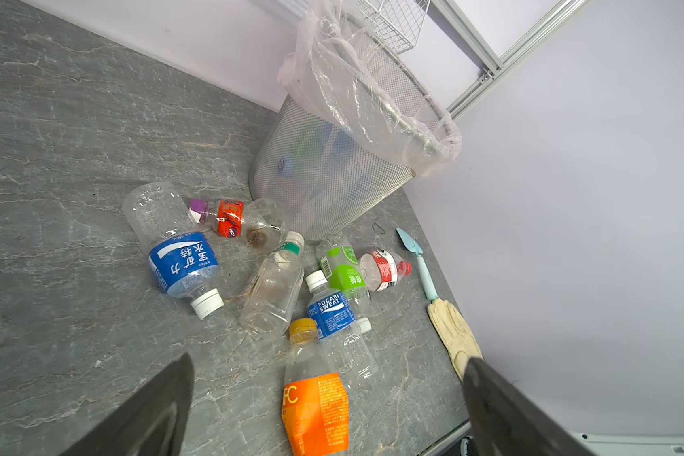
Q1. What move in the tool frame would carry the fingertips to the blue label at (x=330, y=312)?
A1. Right: 19 mm; down: 210 mm; forward: 249 mm

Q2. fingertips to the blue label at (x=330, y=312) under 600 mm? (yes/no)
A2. Yes

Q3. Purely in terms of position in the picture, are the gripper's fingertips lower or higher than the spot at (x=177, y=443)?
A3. Higher

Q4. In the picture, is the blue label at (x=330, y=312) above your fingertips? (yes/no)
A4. Yes

